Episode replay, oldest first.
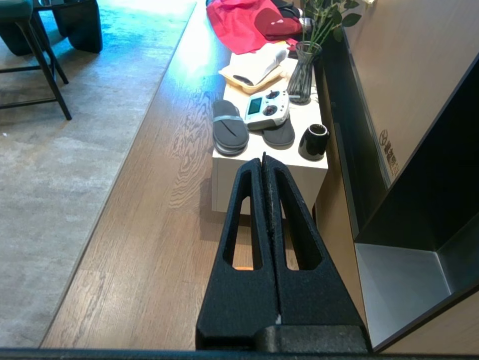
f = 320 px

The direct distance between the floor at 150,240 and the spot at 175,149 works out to 0.53 metres.
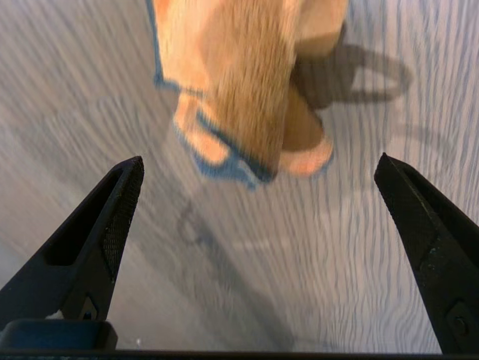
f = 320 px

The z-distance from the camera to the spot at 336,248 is 0.31 metres.
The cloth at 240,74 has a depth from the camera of 0.13 metres.
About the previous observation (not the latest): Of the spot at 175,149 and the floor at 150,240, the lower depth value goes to the floor at 150,240.
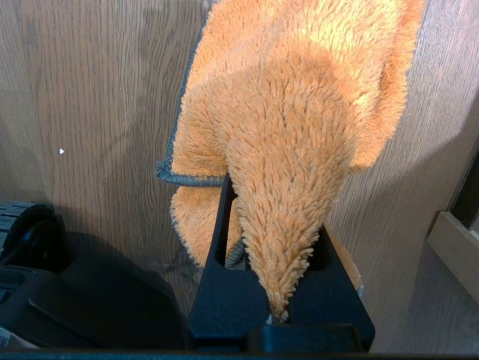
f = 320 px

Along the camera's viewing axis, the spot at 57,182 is 0.50 metres out.
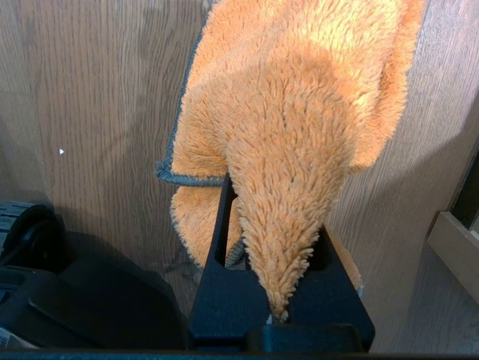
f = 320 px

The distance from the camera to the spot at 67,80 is 0.44 metres.
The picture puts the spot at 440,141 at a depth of 0.47 metres.
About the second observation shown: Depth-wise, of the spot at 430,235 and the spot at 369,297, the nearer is the spot at 430,235.
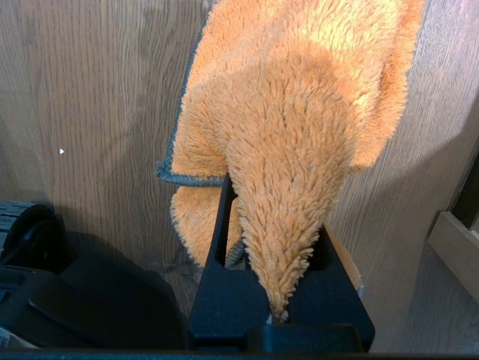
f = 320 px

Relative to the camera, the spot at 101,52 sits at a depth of 0.42 metres.
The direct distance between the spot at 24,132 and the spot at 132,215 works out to 0.20 metres.
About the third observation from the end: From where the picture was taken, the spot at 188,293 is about 0.59 metres away.
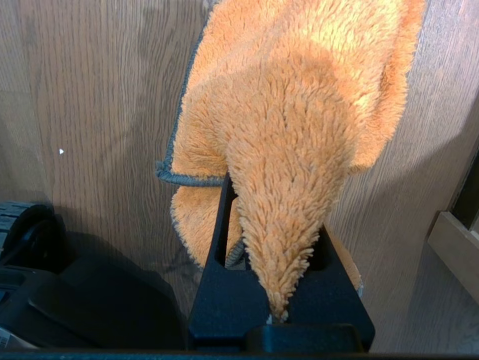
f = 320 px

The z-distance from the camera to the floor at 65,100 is 0.45 metres.
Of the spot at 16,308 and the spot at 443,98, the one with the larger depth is the spot at 443,98.
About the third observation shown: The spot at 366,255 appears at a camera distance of 0.56 metres.
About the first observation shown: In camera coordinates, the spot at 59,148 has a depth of 1.57 metres.
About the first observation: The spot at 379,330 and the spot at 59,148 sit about 1.56 metres from each other.
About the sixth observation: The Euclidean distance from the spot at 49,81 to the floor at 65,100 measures 0.03 metres.
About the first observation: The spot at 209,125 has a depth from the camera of 1.80 metres.
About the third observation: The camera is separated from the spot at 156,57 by 0.42 metres.
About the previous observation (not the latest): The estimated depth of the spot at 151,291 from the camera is 0.54 metres.
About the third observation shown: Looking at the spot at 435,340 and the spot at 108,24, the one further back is the spot at 435,340.
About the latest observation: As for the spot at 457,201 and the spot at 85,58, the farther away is the spot at 457,201.
